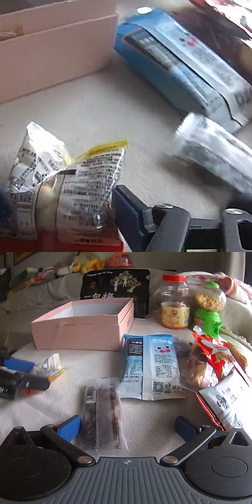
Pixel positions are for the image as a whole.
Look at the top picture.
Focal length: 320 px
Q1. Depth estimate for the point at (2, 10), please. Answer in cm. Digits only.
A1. 31.8

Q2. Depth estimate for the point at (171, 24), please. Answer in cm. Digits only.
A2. 29.8

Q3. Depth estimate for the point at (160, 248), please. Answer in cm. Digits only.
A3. 8.0

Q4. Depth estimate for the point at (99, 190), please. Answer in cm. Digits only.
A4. 13.4

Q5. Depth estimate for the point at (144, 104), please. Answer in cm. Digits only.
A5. 24.5

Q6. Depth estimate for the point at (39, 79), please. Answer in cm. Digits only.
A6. 22.3

